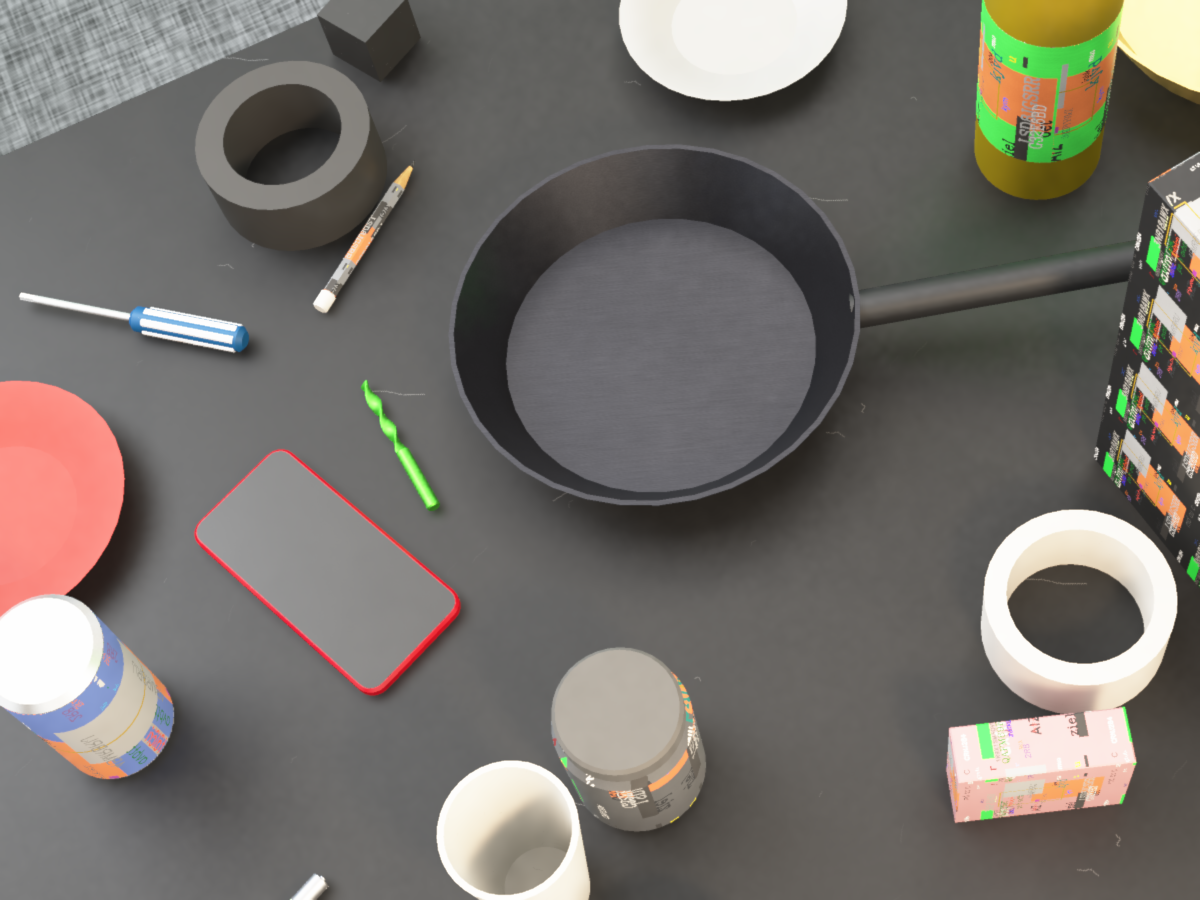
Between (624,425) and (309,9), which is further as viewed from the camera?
(309,9)

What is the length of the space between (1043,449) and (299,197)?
47.1 centimetres

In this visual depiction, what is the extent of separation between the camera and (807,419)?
1.14 m

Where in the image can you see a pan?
(683, 321)

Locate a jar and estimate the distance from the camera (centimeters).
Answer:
(628, 739), 100.0 centimeters

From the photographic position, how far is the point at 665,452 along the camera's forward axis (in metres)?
1.18

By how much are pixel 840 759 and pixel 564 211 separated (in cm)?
37.7

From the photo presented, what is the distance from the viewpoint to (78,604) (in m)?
1.05

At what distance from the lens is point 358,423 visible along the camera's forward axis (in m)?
1.22

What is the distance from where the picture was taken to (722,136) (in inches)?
50.04

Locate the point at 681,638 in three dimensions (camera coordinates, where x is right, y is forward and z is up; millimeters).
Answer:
(46, 1127, -105)

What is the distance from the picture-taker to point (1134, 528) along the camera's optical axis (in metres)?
1.07

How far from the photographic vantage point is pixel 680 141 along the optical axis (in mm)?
1274

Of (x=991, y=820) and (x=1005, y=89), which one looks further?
(x=1005, y=89)

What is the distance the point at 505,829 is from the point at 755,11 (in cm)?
56.6

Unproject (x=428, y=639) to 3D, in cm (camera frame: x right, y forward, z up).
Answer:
(-9.7, 114.0, -10.7)

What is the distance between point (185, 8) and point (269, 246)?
1.00 meters

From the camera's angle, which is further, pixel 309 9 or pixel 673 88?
pixel 309 9

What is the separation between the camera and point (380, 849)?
3.599ft
